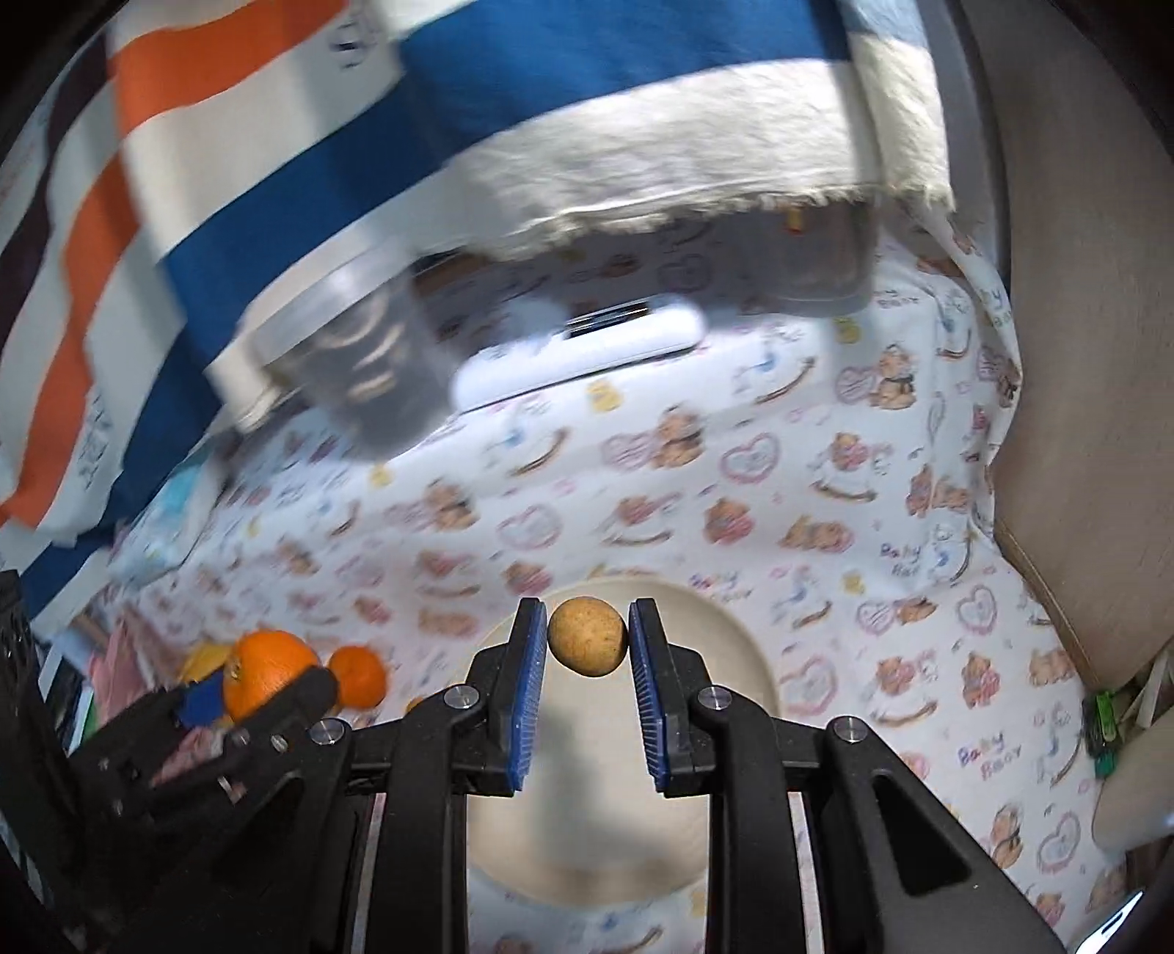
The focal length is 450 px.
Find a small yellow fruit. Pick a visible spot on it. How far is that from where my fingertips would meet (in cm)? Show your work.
Where the fingertips would meet: at (591, 619), depth ≈ 12.9 cm
Small yellow fruit: at (588, 637), depth ≈ 11.5 cm
Ahead = object depth - fingertip depth = 11.5 - 12.9 = -1.4 cm
Right of the fingertips ≈ -0.1 cm
Down from the fingertips ≈ 0.1 cm
Total distance = √(ahead² + right² + down²) = √((-1.4)² + (-0.1)² + 0.1²) = 1.4 cm
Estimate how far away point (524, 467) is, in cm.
23.5
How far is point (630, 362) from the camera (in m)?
0.215
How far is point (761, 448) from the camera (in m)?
0.238
